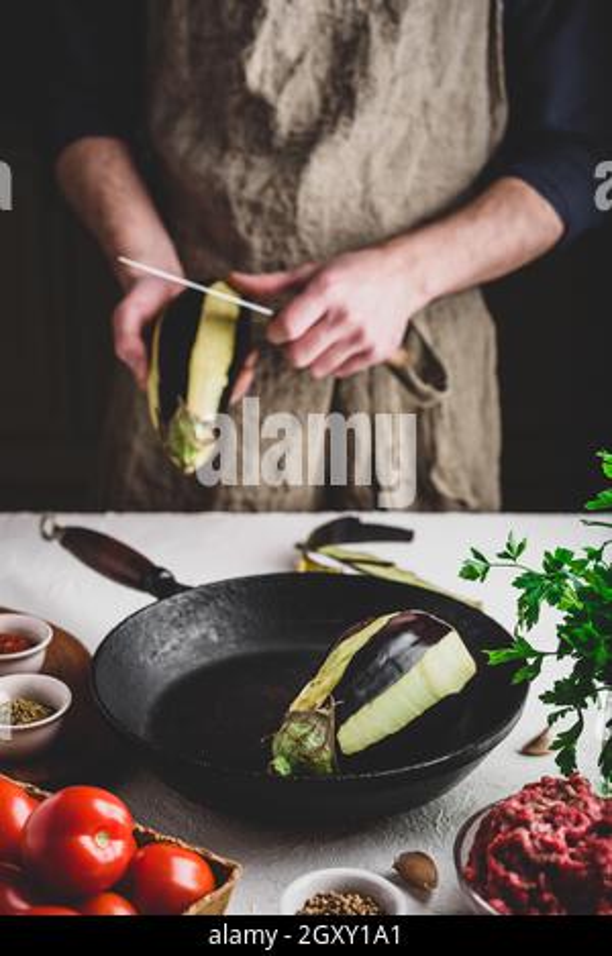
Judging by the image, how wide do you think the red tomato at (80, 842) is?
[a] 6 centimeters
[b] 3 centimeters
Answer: a
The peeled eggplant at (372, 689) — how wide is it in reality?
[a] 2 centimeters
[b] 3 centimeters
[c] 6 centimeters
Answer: c
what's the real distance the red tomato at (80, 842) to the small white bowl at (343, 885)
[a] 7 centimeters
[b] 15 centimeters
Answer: b
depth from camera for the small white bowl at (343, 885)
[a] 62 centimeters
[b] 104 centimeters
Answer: b
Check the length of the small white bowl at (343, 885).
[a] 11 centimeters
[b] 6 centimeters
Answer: b
